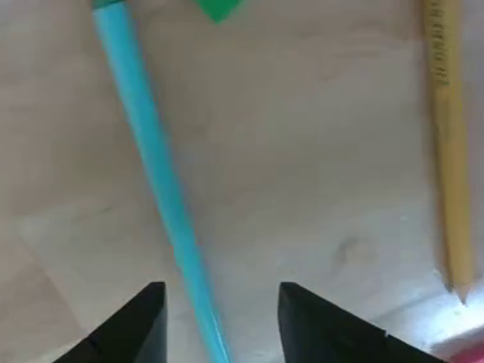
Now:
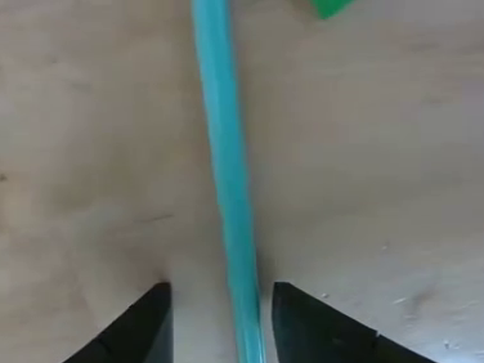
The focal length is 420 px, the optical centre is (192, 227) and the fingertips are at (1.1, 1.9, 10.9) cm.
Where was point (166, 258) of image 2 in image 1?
[117, 244]
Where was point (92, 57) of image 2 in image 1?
[21, 81]
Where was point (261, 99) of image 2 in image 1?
[176, 96]
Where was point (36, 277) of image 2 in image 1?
[8, 276]
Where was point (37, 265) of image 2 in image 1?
[7, 265]
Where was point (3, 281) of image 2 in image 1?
out of view
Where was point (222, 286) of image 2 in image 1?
[171, 264]
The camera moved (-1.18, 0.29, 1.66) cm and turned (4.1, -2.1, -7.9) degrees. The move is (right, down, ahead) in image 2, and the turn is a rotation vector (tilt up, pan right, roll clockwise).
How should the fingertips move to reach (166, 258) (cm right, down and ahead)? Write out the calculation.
Same point in image 1: (117, 244)
Lens distortion: small
Without the rotation = (117, 244) rotated by (-4.1, 2.1, 7.9) degrees = (129, 265)
Shift in x = 129 - 166 = -37 px
Pixels from centre = 129 - 192 = -63 px
Depth = (focal length * move right - pixels from centre * move ahead) / shift = (420 * (-1.18) - (-63) * 1.66) / (-37) = (-495.6 - (-104.58)) / (-37) = -391.02 / (-37) = 10.6 cm
Right of the camera = (x - centre x) * depth / focal length = (166 - 192) * 10.6 / 420 = -0.7 cm
Down from the camera = (y - centre y) * depth / focal length = (258 - 227) * 10.6 / 420 = 0.8 cm
From the fingertips = (right, down, depth) - fingertips = (-0.7, 0.8, 10.6) - (1.1, 1.9, 10.9) = (-1.8, -1.1, -0.3) cm
Between the fingers? maybe
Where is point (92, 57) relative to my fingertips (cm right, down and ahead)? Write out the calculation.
Same point in image 1: (21, 81)
Lens distortion: small
Without the rotation = (21, 81) rotated by (-4.1, 2.1, 7.9) degrees = (61, 95)
Shift in y = 95 - 57 = 38 px
Pixels from centre = 95 - 227 = -132 px
Depth = (focal length * move down - pixels from centre * move ahead) / shift = (420 * 0.29 - (-132) * 1.66) / 38 = (121.8 - (-219.12)) / 38 = 340.92 / 38 = 9.0 cm
Right of the camera = (x - centre x) * depth / focal length = (92 - 192) * 9.0 / 420 = -2.1 cm
Down from the camera = (y - centre y) * depth / focal length = (57 - 227) * 9.0 / 420 = -3.6 cm
From the fingertips = (right, down, depth) - fingertips = (-2.1, -3.6, 9.0) - (1.1, 1.9, 10.9) = (-3.2, -5.5, -1.9) cm
Between the fingers? no
